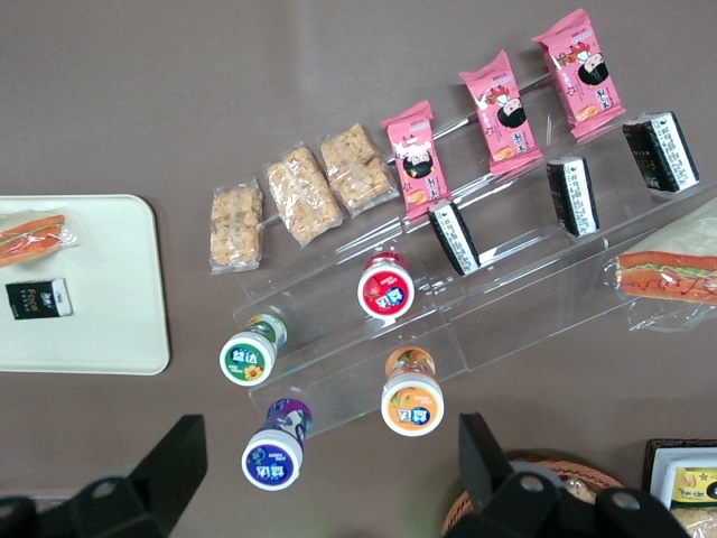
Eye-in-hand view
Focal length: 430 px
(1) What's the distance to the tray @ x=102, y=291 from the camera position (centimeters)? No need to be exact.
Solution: 63 cm.
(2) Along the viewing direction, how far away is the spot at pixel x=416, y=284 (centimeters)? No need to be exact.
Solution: 58 cm.
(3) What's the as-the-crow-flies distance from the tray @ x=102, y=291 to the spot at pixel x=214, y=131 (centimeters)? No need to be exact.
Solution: 29 cm.
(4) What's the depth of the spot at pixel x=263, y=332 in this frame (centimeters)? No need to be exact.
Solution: 47 cm.
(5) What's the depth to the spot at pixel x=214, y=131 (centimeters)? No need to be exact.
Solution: 57 cm.
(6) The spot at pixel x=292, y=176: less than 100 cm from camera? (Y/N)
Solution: Y.
